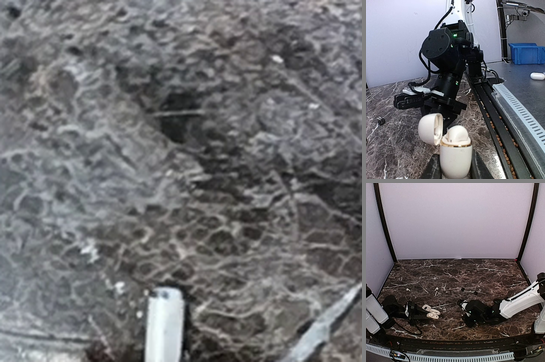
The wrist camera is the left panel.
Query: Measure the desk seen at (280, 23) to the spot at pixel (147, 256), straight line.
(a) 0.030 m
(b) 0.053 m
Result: b
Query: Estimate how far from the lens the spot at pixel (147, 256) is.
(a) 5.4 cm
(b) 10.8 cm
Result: b
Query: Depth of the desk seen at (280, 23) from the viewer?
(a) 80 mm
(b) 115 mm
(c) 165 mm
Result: b
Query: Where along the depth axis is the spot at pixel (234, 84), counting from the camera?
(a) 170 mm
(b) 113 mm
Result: b
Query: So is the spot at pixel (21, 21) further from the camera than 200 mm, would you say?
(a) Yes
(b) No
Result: b
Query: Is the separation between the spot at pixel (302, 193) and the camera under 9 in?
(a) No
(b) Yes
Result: b
